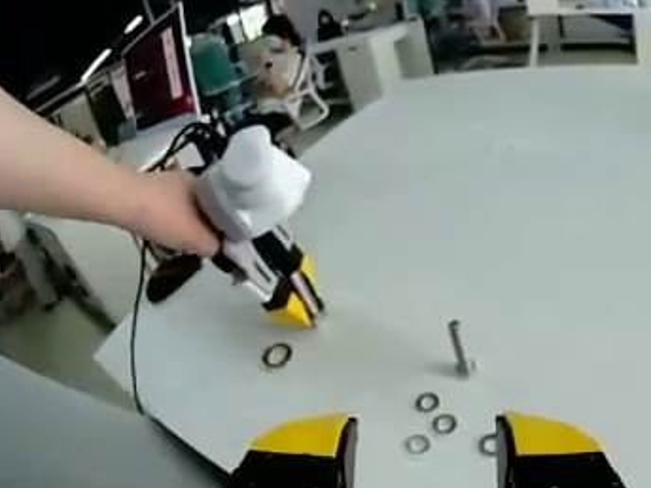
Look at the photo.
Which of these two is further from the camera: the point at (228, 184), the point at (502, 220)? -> point at (502, 220)
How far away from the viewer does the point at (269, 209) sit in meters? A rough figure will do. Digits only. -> 0.30
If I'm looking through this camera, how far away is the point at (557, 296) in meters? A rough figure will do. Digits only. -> 0.32
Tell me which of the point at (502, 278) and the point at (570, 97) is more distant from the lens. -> point at (570, 97)
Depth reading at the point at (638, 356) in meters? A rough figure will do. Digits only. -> 0.23
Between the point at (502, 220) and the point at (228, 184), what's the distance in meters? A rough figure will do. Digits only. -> 0.33
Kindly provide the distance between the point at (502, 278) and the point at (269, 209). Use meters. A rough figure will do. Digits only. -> 0.24
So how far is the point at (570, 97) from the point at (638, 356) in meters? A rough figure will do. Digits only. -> 0.69
